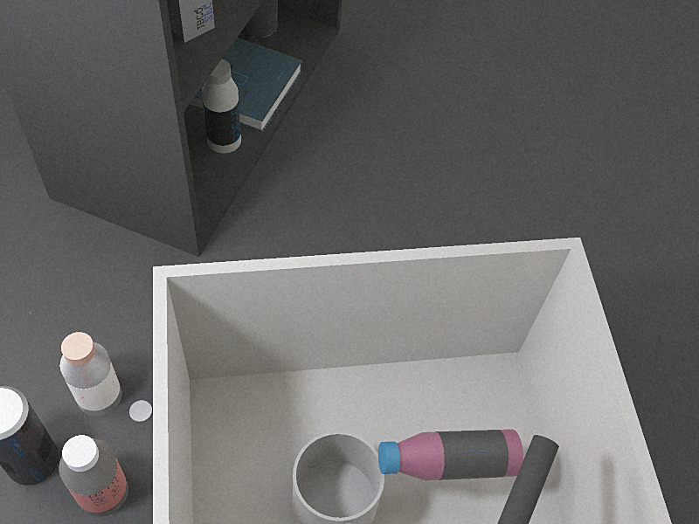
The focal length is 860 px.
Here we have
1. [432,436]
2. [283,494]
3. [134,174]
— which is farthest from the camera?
[134,174]

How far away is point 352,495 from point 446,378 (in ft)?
0.57

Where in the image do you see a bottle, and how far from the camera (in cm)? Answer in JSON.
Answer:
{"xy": [453, 455], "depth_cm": 80.5}

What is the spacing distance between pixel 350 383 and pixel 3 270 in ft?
1.42

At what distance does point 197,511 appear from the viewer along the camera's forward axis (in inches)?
34.30

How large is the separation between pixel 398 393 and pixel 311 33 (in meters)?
0.57

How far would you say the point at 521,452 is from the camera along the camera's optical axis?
0.82 metres

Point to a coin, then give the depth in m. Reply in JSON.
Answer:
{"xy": [141, 410], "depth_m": 0.926}

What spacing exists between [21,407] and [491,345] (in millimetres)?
497

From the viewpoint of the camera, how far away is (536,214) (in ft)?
3.62

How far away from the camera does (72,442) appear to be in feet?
2.57

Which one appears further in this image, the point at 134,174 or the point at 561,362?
the point at 134,174

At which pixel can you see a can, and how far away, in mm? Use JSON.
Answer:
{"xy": [24, 440], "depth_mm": 794}

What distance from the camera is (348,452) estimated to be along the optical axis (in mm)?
878

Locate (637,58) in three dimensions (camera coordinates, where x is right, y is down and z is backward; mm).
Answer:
(427, -303, -1273)

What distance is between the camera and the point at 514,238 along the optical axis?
108.2 cm

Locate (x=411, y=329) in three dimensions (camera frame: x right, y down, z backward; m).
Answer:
(0.066, 0.072, -0.911)

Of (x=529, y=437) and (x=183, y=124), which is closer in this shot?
(x=183, y=124)

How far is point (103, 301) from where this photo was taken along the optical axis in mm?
998

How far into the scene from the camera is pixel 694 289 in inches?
41.63
